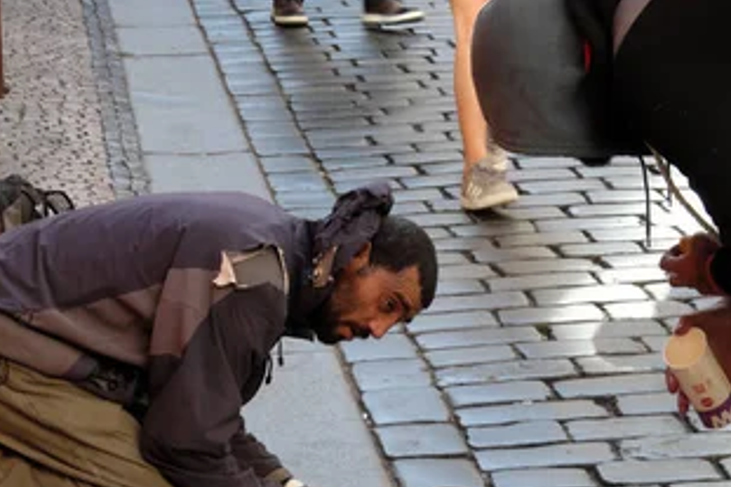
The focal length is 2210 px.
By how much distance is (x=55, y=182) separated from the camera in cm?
730

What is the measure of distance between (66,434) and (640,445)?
148 centimetres

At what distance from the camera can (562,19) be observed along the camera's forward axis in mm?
3765

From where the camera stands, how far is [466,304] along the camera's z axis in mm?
6371

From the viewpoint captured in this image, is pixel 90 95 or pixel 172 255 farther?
pixel 90 95

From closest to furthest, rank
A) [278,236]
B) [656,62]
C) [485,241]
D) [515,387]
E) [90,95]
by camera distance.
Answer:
[656,62], [278,236], [515,387], [485,241], [90,95]

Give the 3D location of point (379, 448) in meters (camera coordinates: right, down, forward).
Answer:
(0.03, 0.49, 5.33)

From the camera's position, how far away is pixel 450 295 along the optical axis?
646cm

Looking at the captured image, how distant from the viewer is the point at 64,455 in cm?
457

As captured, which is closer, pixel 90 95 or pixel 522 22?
pixel 522 22

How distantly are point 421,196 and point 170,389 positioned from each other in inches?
121

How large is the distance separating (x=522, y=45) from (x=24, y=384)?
1.44 m

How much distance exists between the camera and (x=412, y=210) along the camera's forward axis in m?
7.24

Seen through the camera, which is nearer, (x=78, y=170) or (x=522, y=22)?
(x=522, y=22)

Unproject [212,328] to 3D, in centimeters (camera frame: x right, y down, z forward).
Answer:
(-30, 17, 437)

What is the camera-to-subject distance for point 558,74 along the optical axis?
374 cm

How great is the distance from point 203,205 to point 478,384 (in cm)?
143

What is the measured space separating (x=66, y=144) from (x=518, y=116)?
4268mm

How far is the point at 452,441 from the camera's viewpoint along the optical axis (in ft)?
17.6

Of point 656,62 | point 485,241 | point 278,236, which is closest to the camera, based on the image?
point 656,62

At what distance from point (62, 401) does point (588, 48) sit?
4.82ft

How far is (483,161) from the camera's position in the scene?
7.19 meters

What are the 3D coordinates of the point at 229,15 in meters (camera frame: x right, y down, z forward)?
(-0.62, -1.04, 10.16)
